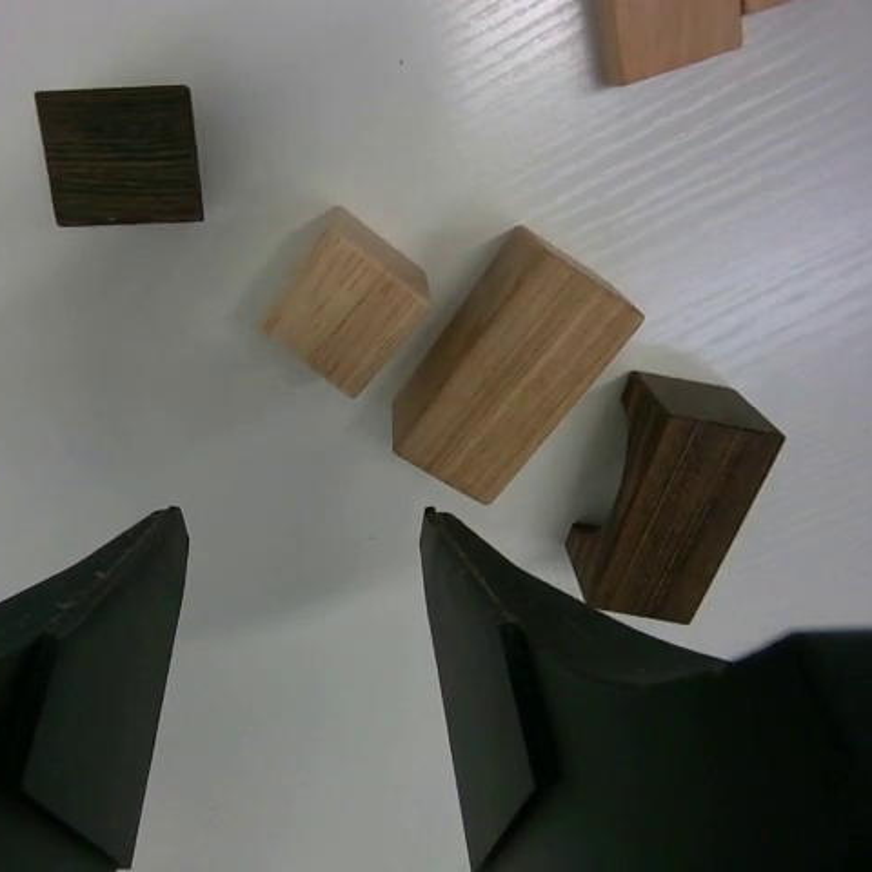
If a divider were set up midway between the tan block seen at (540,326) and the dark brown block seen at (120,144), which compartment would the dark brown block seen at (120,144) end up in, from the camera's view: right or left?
left
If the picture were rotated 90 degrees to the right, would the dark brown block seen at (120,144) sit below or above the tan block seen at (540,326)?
above
